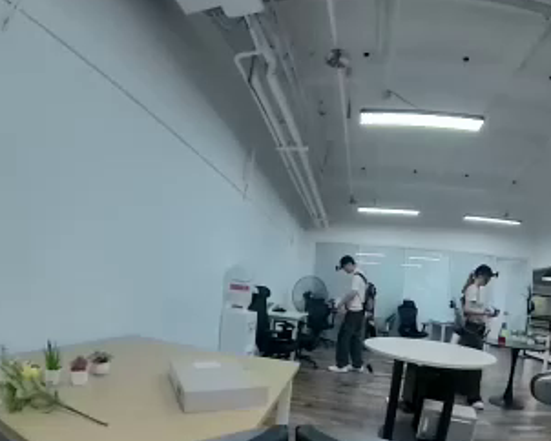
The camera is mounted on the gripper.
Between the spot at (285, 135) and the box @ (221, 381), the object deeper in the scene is the spot at (285, 135).
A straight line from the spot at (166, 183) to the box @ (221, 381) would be 1.5m long.
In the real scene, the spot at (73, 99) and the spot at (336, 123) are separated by 3.7m, point to point.
